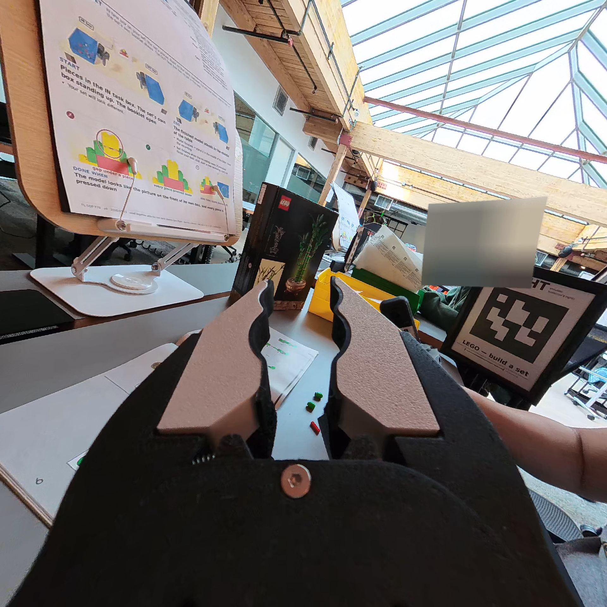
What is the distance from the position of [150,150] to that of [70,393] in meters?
0.316

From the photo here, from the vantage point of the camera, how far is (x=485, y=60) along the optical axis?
487.7 centimetres

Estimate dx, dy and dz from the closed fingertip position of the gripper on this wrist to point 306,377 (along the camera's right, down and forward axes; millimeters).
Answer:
(5, 136, 264)

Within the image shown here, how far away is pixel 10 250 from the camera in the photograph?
5.637ft

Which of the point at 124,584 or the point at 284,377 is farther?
the point at 284,377

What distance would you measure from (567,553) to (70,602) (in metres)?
0.514

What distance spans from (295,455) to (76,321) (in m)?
0.334

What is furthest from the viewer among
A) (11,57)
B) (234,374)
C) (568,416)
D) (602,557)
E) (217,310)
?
(568,416)

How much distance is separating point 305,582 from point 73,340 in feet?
1.257

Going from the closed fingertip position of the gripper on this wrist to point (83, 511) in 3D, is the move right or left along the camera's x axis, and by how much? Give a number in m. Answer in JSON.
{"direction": "left", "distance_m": 0.042}

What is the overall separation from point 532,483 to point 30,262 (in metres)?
3.393

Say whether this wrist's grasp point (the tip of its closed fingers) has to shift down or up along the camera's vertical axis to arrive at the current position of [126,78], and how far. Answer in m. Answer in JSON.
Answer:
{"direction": "up", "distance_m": 0.261}

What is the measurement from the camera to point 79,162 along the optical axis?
281mm

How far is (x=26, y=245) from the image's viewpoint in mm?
1852

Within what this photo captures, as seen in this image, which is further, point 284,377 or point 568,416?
point 568,416

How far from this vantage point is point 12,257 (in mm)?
1660

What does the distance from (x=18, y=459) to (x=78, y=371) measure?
0.319 ft

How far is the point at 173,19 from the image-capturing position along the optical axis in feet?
1.213

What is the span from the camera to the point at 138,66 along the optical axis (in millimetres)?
323

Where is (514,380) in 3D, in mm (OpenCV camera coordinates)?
(540, 197, 653)

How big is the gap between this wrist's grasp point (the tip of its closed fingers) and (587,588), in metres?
0.442

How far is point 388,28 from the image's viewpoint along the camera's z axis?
4.383 meters

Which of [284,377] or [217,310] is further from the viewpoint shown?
[217,310]

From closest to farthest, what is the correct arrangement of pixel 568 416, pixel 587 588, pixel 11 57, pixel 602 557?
pixel 11 57 → pixel 587 588 → pixel 602 557 → pixel 568 416

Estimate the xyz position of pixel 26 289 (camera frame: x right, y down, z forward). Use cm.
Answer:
(-38.6, -2.0, 35.5)

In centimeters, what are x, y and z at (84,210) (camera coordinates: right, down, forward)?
(-24.3, -10.3, 28.3)

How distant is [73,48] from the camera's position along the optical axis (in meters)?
0.266
